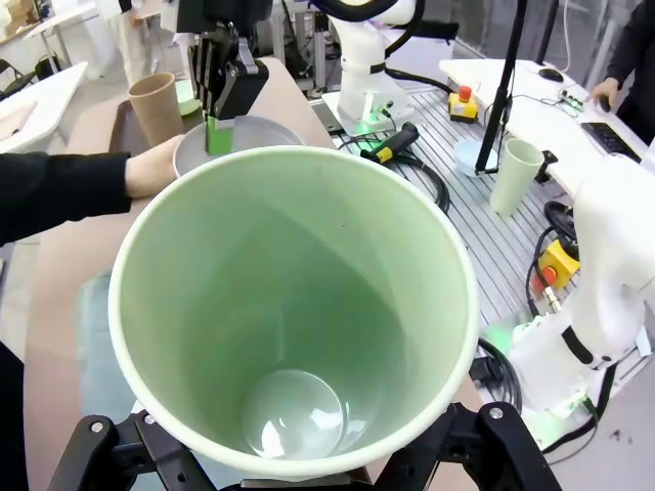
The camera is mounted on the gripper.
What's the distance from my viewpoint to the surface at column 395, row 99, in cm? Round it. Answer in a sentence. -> From where the picture was taken, the surface at column 395, row 99 is about 95 centimeters away.
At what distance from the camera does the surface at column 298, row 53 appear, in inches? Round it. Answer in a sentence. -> Seen from the camera, the surface at column 298, row 53 lies at a depth of 90 inches.
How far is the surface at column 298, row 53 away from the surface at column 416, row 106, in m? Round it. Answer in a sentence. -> distance from the surface at column 298, row 53 to the surface at column 416, row 106 is roughly 1.59 meters
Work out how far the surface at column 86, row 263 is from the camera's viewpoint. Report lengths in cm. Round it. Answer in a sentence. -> The distance between the lens and the surface at column 86, row 263 is 52 centimeters.
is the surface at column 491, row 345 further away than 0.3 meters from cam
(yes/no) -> Yes
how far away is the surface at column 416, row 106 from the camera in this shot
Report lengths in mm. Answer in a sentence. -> Seen from the camera, the surface at column 416, row 106 lies at a depth of 1045 millimeters.
